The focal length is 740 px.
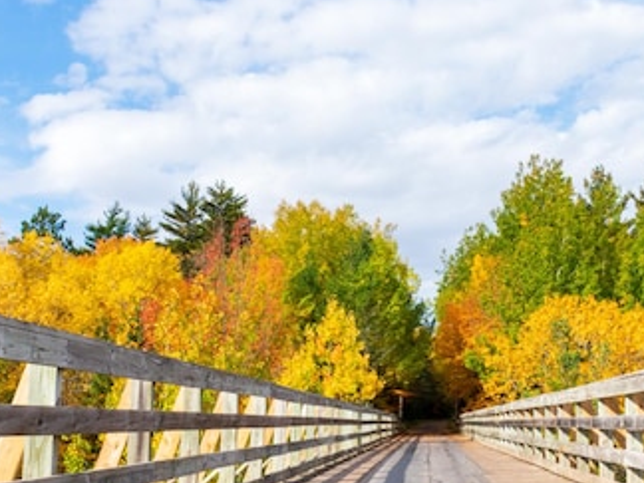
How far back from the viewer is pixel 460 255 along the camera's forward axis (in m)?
60.4

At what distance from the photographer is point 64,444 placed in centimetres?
1985

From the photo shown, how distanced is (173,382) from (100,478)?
1.15 metres

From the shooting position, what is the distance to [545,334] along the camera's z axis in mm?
24612

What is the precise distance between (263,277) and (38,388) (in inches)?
1466

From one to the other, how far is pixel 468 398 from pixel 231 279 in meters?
29.2

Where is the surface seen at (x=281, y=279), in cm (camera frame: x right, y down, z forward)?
(-228, 225, 4425)

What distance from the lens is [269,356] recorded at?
3453 centimetres

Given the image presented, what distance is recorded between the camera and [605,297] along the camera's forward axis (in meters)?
34.9

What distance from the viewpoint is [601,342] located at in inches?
861

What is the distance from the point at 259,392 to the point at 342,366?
84.2ft

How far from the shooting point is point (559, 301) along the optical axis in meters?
27.9

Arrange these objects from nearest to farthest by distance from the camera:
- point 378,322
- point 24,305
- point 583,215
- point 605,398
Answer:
point 605,398 < point 24,305 < point 583,215 < point 378,322

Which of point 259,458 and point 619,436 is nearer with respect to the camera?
point 259,458

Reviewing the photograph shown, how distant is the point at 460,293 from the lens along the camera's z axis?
177 ft

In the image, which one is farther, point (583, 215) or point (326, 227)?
point (326, 227)

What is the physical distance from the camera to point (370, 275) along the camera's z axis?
46561 mm

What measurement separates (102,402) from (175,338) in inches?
166

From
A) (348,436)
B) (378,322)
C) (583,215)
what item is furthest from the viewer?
(378,322)

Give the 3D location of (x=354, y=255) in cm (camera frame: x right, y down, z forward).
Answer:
(218, 93, 4811)

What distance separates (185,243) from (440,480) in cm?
4984

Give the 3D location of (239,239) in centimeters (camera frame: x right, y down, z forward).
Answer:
(-478, -5, 4576)

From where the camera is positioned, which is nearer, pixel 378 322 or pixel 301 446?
pixel 301 446
